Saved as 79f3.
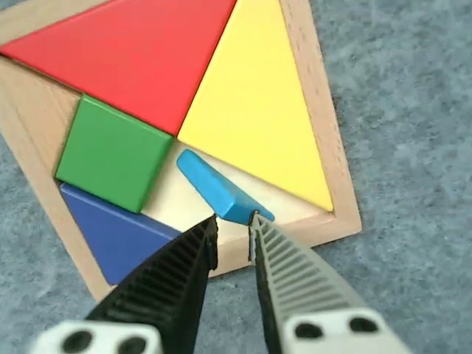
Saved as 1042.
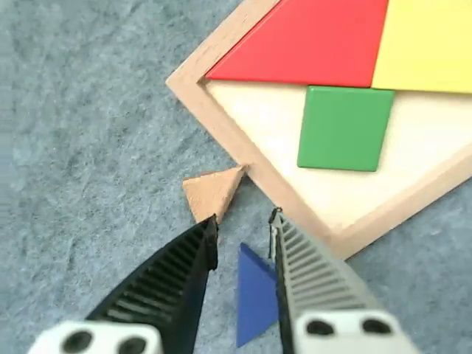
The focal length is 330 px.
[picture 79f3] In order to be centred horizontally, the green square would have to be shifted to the right.
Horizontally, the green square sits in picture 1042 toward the right.
